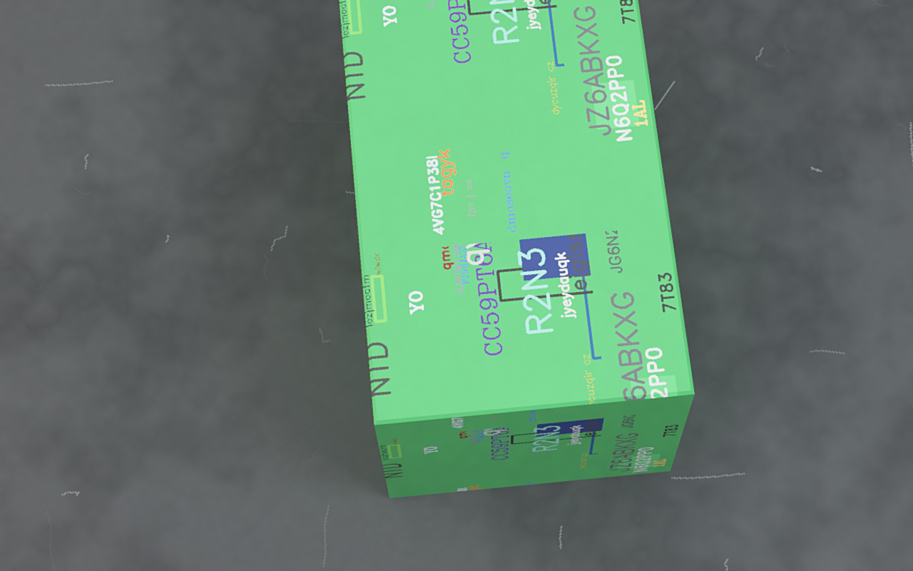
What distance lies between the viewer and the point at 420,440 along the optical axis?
0.487 metres

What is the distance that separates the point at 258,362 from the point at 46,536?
7.5cm

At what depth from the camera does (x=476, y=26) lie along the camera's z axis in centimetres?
50.7

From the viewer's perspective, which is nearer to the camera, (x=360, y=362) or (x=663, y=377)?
(x=663, y=377)

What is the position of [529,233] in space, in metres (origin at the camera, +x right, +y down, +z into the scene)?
(0.018, -0.013, 0.486)

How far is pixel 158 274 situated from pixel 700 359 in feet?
0.513

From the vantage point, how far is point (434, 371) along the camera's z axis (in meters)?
0.474

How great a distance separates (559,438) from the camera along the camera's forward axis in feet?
1.631

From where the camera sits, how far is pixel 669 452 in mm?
520

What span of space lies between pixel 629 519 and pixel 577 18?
5.38 inches

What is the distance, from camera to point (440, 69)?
50.3 centimetres

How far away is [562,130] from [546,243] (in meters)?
0.031

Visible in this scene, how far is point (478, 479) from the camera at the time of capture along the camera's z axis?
527 mm

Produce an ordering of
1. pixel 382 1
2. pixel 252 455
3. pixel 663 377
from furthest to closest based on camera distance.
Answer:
pixel 252 455, pixel 382 1, pixel 663 377

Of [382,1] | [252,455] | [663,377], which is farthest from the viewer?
[252,455]

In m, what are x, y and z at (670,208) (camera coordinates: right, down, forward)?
(0.062, -0.022, 0.566)

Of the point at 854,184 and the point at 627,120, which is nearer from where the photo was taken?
the point at 627,120

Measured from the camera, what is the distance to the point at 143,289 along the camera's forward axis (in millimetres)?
561

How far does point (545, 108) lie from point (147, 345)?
0.455 ft

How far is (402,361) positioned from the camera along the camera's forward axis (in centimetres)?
47.5

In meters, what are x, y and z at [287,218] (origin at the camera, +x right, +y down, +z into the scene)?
(-0.049, -0.020, 0.568)

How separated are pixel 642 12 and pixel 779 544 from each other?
0.166 m
